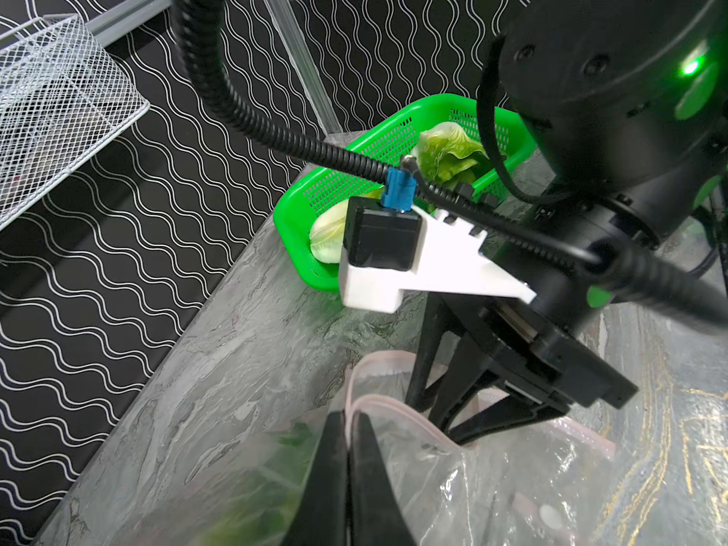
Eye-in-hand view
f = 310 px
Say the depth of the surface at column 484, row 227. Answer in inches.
The camera is 5.1 in from the surface at column 484, row 227.
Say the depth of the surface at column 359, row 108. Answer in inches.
The camera is 31.9 in from the surface at column 359, row 108.
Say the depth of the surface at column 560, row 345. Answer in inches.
The camera is 5.7 in from the surface at column 560, row 345.
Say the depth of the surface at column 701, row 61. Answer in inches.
The camera is 3.7 in from the surface at column 701, row 61.
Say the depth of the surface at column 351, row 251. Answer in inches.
The camera is 4.9 in from the surface at column 351, row 251.
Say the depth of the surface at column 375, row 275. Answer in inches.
The camera is 5.0 in from the surface at column 375, row 275.
